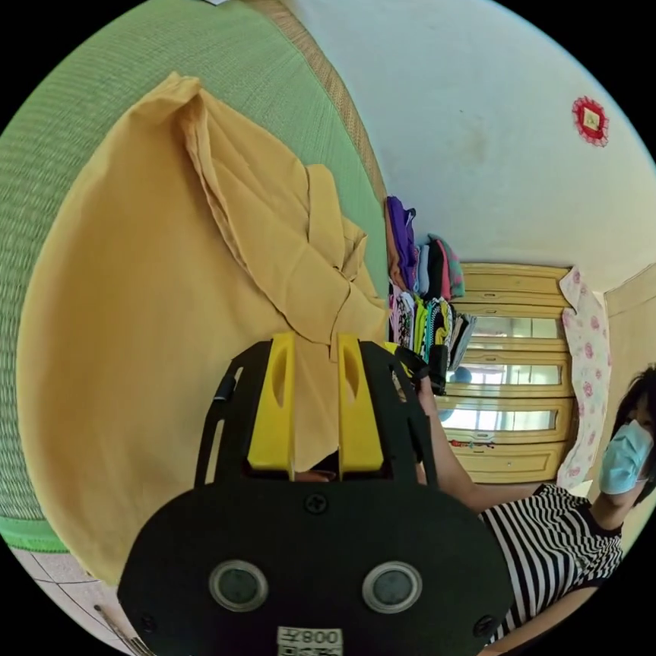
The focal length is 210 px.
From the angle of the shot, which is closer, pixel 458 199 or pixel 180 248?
pixel 180 248

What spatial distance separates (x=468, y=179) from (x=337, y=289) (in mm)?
1368

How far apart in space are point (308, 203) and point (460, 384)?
2.27 meters

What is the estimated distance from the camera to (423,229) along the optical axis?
5.244 feet

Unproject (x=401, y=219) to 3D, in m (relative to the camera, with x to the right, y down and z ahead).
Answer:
(0.412, -0.605, 1.076)

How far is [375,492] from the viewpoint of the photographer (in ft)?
0.15

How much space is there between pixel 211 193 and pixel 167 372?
148mm

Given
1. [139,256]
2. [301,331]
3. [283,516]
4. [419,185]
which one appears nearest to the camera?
[283,516]

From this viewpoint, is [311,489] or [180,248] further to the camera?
[180,248]

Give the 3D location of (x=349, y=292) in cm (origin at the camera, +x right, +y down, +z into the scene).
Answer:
(3.9, -6.5, 38.4)

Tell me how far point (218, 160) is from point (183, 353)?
18.0 centimetres

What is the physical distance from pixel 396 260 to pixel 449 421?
181.0cm

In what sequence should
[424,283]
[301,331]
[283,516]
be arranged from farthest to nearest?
[424,283], [301,331], [283,516]

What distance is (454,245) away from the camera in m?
1.75

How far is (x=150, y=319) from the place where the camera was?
0.11 meters

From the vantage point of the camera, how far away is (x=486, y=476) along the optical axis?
1.55 meters

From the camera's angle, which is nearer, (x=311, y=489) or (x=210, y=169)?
(x=311, y=489)

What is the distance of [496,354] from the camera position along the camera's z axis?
1.80 meters

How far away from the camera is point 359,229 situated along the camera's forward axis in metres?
0.51

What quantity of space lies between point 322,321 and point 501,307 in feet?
7.58

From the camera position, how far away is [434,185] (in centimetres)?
110.0

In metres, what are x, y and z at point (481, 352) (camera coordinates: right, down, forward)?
(1.576, 0.221, 1.868)

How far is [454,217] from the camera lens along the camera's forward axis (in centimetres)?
137.1
